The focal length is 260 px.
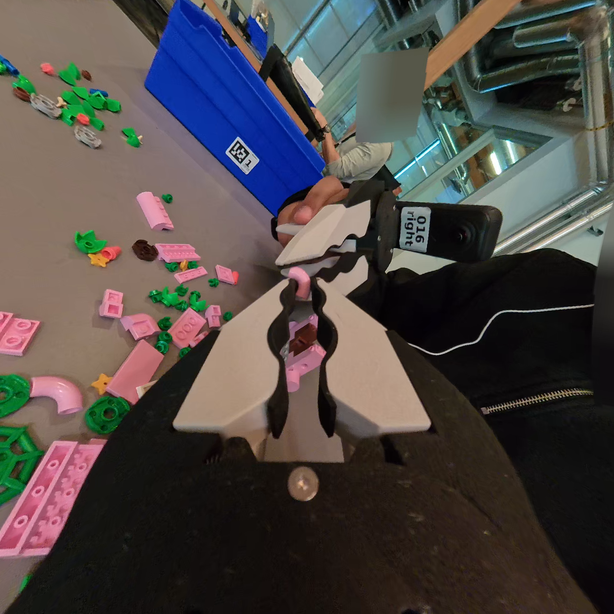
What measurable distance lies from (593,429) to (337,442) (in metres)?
0.203

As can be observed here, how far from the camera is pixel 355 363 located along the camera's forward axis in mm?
82

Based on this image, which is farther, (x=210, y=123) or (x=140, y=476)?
(x=210, y=123)

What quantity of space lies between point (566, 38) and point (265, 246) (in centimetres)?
305.3

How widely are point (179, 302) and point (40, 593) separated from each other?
0.154 metres

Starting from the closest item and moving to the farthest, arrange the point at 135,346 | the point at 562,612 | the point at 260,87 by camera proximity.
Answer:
the point at 562,612
the point at 135,346
the point at 260,87

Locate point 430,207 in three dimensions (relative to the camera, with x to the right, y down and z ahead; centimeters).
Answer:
(10.7, -8.5, 22.3)

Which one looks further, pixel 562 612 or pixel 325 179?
pixel 325 179

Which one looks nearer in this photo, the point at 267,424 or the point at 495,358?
the point at 267,424

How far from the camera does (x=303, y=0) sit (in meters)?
4.945

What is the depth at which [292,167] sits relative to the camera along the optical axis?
0.383 meters

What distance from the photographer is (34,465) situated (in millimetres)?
93

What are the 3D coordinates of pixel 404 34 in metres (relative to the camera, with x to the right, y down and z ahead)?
(1.426, -3.954, 3.763)

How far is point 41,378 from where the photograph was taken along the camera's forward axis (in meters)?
0.104

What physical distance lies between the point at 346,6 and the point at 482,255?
24.069 ft

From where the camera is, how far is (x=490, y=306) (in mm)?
309

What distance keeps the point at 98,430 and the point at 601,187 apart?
3730mm

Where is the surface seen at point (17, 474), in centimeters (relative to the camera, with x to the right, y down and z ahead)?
(-10.0, 5.8, 9.0)

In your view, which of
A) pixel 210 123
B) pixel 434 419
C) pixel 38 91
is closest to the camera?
pixel 434 419

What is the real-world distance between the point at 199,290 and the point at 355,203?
138 mm

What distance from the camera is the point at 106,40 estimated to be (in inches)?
12.40

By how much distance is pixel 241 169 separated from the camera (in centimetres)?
39.0

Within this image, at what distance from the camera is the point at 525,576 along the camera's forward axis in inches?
1.56
